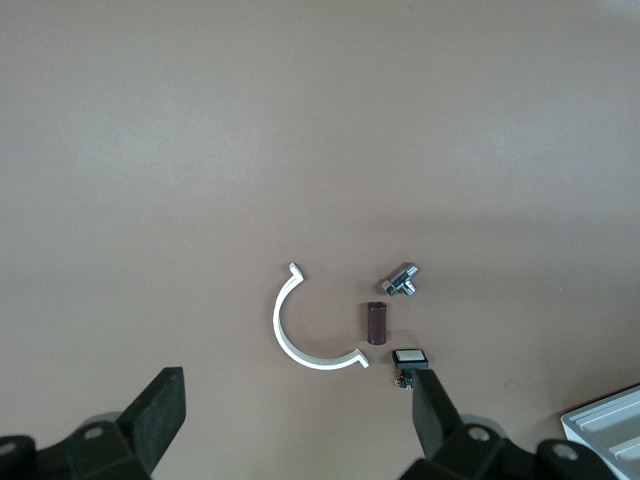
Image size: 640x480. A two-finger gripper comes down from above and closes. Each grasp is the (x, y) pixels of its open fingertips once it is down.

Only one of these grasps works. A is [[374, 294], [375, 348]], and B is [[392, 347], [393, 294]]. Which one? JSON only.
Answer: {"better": "A", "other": "misses"}

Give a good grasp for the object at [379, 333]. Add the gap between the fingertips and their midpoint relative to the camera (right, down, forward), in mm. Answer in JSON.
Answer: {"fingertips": [[360, 322], [390, 321]], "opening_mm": 47, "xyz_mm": [82, 122, 610]}

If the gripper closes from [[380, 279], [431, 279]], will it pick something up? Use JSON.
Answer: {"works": false, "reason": "slips"}

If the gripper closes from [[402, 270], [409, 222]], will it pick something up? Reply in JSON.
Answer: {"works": false, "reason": "finger_hits_object"}

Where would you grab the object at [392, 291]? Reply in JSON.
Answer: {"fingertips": [[392, 267], [414, 296]]}

